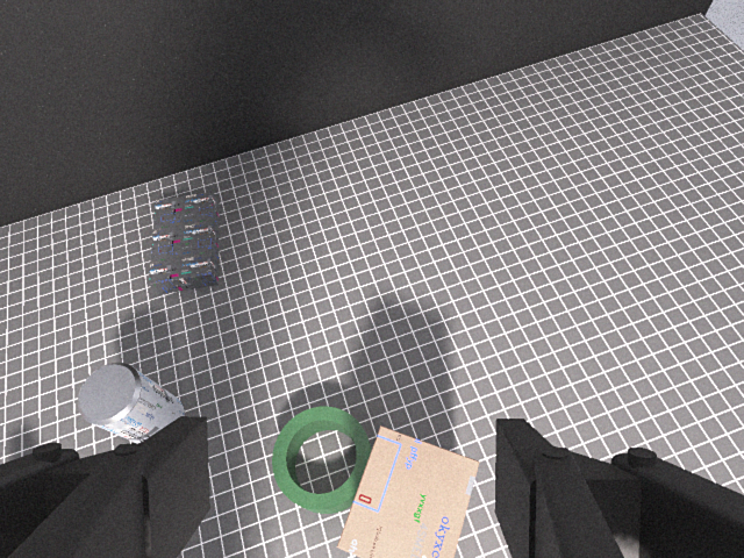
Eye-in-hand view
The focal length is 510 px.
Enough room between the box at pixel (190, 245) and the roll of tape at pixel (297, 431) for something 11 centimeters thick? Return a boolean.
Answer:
true
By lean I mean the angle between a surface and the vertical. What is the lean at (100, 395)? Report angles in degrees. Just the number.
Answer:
90
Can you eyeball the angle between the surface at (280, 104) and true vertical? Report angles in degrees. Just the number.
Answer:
0
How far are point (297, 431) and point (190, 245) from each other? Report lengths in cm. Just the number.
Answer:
31
